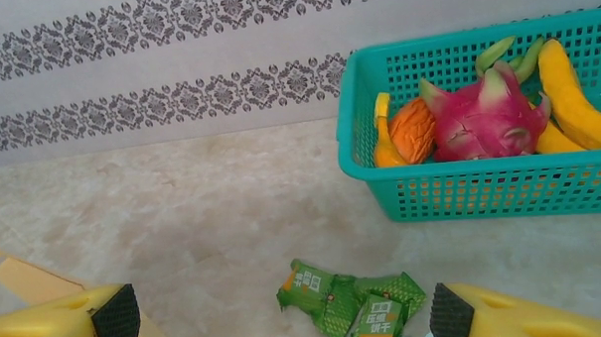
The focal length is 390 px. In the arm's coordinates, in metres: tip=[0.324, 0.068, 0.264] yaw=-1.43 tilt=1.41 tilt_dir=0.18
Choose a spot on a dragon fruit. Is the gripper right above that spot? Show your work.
Dragon fruit: pixel (482, 117)
Going straight down, the gripper lands: below the image
Gap right in the image ~ 0.159 m
Gap up in the image ~ 0.270 m
Image right, in the arm's axes = (cos(yaw), sin(yaw)) = (cos(-1.43), sin(-1.43)) = (0.140, -0.990)
Image up, in the arm's axes = (-sin(yaw), cos(yaw)) = (0.990, 0.140)
Move = gap right * image right + gap up * image up = 0.159 * (0.140, -0.990) + 0.270 * (0.990, 0.140) = (0.290, -0.120) m
Goal = tip + move = (0.324, 0.068) + (0.290, -0.120) = (0.614, -0.052) m
Distance to move = sqrt(0.290**2 + (-0.120)**2) = 0.314 m
Lined up (within 0.02 m)? 0.314 >= 0.02, so no
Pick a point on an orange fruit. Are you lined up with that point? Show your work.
Orange fruit: pixel (411, 130)
Going straight down, the gripper lands: below the image
Gap right in the image ~ 0.101 m
Gap up in the image ~ 0.317 m
Image right, in the arm's axes = (cos(yaw), sin(yaw)) = (cos(-1.43), sin(-1.43)) = (0.140, -0.990)
Image up, in the arm's axes = (-sin(yaw), cos(yaw)) = (0.990, 0.140)
Move = gap right * image right + gap up * image up = 0.101 * (0.140, -0.990) + 0.317 * (0.990, 0.140) = (0.328, -0.056) m
Goal = tip + move = (0.324, 0.068) + (0.328, -0.056) = (0.652, 0.012) m
Distance to move = sqrt(0.328**2 + (-0.056)**2) = 0.333 m
Lined up (within 0.02 m)? 0.333 >= 0.02, so no
